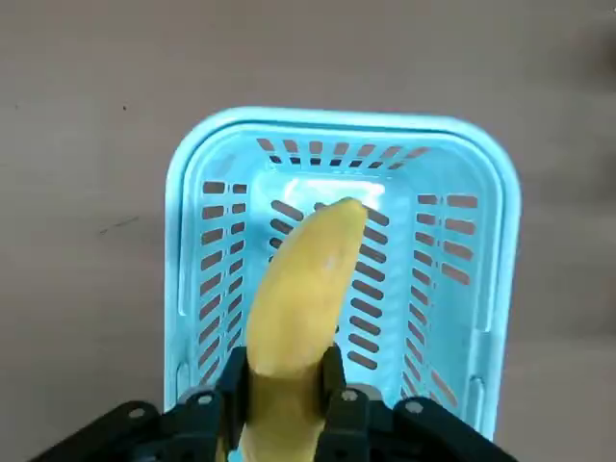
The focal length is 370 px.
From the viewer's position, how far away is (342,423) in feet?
0.310

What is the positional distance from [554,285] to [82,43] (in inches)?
19.83

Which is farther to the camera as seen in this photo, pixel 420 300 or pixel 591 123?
pixel 591 123

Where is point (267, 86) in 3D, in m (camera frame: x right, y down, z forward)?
(-0.039, -0.136, 0.344)

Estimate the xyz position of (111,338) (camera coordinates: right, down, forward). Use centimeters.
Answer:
(-19.9, 10.7, 37.3)

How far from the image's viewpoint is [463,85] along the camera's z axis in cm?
34.1

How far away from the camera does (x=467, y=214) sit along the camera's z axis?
23.7 cm

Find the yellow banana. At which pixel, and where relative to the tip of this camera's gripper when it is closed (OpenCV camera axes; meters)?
[303, 290], offset (0.006, -0.033, -0.016)

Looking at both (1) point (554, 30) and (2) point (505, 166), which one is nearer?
(2) point (505, 166)

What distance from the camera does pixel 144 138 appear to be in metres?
0.351

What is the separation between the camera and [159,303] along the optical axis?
14.50 inches

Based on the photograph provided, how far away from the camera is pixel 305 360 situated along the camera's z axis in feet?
0.438

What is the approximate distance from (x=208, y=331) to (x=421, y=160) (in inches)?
7.53

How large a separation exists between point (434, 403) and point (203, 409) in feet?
0.211

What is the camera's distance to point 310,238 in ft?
0.499

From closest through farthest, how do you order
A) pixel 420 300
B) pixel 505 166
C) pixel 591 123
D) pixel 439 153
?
pixel 505 166
pixel 439 153
pixel 420 300
pixel 591 123

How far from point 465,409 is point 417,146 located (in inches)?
6.67

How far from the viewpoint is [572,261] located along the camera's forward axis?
14.05 inches
